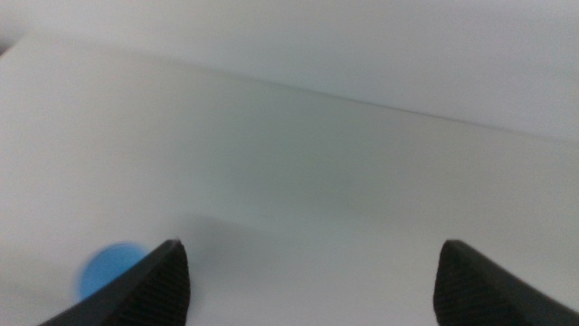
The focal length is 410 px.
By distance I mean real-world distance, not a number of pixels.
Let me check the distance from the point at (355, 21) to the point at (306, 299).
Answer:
33.3 cm
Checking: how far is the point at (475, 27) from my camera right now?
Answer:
46.8 cm
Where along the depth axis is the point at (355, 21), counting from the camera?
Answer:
50.5 cm
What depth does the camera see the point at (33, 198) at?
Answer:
53.4 cm
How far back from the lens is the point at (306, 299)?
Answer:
44.1 cm
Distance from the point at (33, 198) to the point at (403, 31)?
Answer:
51.5 cm
